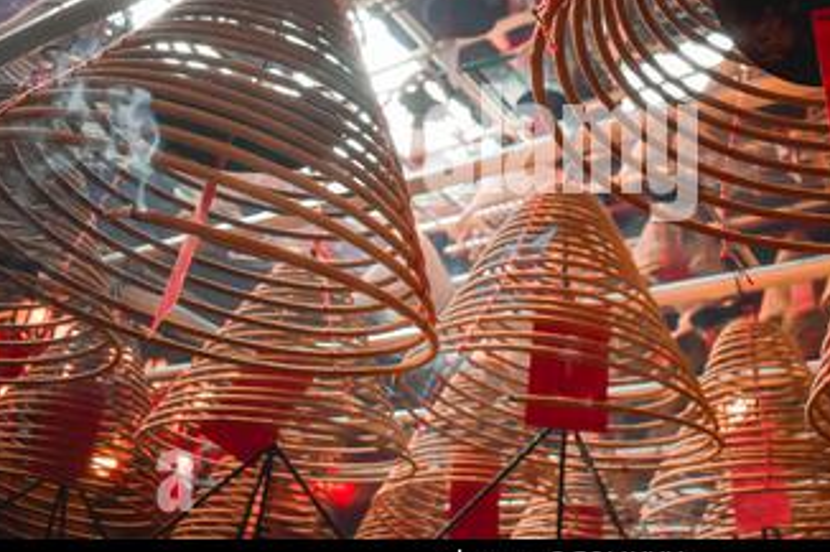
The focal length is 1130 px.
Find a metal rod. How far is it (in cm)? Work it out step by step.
Position in the image: (207, 497)
Endpoints: (151, 538), (268, 451)
Apparent size = sqrt((268 - 151)^2 + (538 - 451)^2) = 146 px
Real size: about 32.0 cm
Depth = focal length * real size / apparent size = 1130 * 32.0 / 146 = 247.7 cm
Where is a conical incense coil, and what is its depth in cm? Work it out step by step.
Position in the image: (563, 344)
Endpoints: (487, 248), (658, 464)
Apparent size = sqrt((658 - 487)^2 + (464 - 248)^2) = 275 px
Real size: about 64.1 cm
Depth = focal length * real size / apparent size = 1130 * 64.1 / 275 = 263.4 cm
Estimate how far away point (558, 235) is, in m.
2.692
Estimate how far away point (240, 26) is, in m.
1.803
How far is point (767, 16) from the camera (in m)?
1.581
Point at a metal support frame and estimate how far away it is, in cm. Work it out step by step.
Position in the image: (255, 494)
Endpoints: (151, 535), (309, 487)
Apparent size = sqrt((309 - 151)^2 + (535 - 487)^2) = 165 px
Real size: about 35.4 cm
Depth = focal length * real size / apparent size = 1130 * 35.4 / 165 = 242.4 cm
